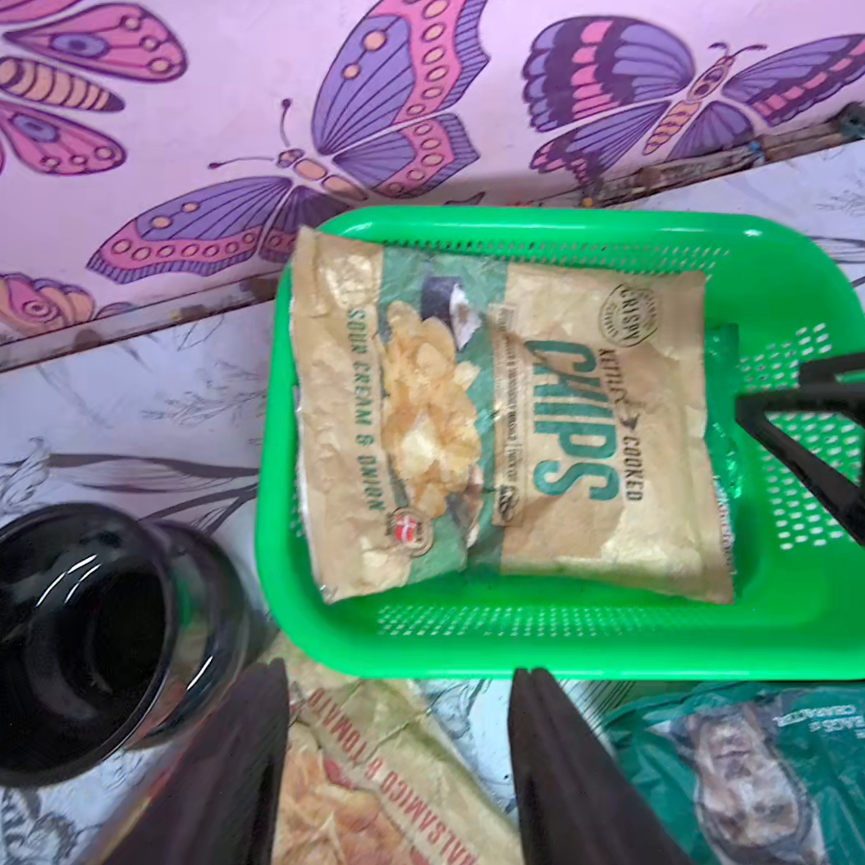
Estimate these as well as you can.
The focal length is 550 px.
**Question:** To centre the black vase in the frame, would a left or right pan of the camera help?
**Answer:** Left

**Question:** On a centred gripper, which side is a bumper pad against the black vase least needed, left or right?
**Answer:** Right

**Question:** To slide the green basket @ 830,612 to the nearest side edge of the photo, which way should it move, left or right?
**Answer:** Right

